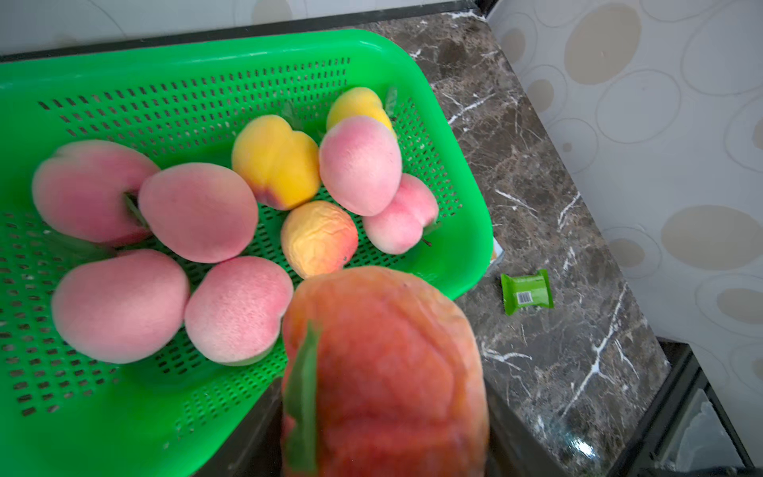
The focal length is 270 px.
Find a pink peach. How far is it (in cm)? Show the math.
Pixel: (359, 153)
Endpoints: (320, 165), (401, 165)
Apparent size = 401 − 320 = 81 px
True size ≈ 7.0 cm
Distance from the camera = focal length × true size / apparent size = 270 × 7.0 / 81 = 23.3 cm
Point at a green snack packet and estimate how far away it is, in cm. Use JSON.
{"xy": [525, 290], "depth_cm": 37.5}
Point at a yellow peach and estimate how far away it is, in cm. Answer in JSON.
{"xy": [274, 151], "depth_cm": 23.5}
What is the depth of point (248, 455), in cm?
6.3
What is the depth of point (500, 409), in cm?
7.6
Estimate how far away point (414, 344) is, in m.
0.067
